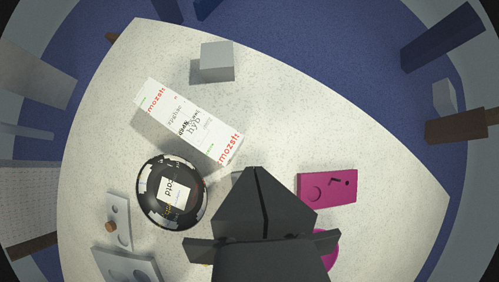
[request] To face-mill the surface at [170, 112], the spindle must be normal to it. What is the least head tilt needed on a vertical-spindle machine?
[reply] 0°.
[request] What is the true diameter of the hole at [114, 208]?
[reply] 0.7 inches.
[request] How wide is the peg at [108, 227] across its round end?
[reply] 0.8 inches.
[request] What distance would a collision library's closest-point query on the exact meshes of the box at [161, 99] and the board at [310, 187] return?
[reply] 3.8 inches.
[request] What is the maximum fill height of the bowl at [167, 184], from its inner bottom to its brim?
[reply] 1.0 inches.
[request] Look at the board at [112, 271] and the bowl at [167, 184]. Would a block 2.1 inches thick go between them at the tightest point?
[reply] Yes.
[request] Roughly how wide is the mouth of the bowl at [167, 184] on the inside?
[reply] 4.4 inches.
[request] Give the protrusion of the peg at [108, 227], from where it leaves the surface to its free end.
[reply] 0.6 inches.
